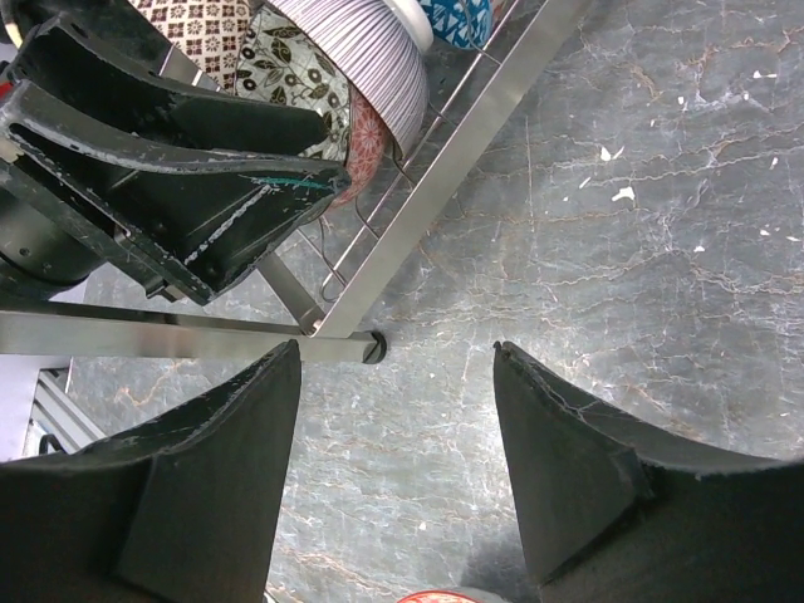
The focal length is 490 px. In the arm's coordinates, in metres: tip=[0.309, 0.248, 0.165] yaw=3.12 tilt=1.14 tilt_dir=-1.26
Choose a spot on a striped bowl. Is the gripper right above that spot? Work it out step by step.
Striped bowl: pixel (361, 34)
Where the gripper would land: (555, 366)
Gap right in the image ≈ -0.039 m
Gap up in the image ≈ 0.143 m
Image right, in the arm's axes = (cos(yaw), sin(yaw)) = (cos(3.12), sin(3.12)) = (-1.000, 0.022)
Image up, in the arm's axes = (-sin(yaw), cos(yaw)) = (-0.022, -1.000)
Move = gap right · image right + gap up · image up = -0.039 · (-1.000, 0.022) + 0.143 · (-0.022, -1.000) = (0.036, -0.144) m
Target = tip + move = (0.309, 0.248) + (0.036, -0.144) = (0.345, 0.104) m
Length of the move = √(0.036² + (-0.144)²) = 0.148 m
Lined up (within 0.02 m)? 0.148 ≥ 0.02, so no
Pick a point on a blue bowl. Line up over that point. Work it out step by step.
Blue bowl: pixel (459, 28)
Where the gripper would land: (555, 366)
Gap right in the image ≈ -0.014 m
Gap up in the image ≈ 0.163 m
Image right, in the arm's axes = (cos(yaw), sin(yaw)) = (cos(3.12), sin(3.12)) = (-1.000, 0.022)
Image up, in the arm's axes = (-sin(yaw), cos(yaw)) = (-0.022, -1.000)
Move = gap right · image right + gap up · image up = -0.014 · (-1.000, 0.022) + 0.163 · (-0.022, -1.000) = (0.010, -0.163) m
Target = tip + move = (0.309, 0.248) + (0.010, -0.163) = (0.319, 0.085) m
Length of the move = √(0.010² + (-0.163)²) = 0.163 m
Lined up before the move (within 0.02 m)? 0.163 ≥ 0.02, so no
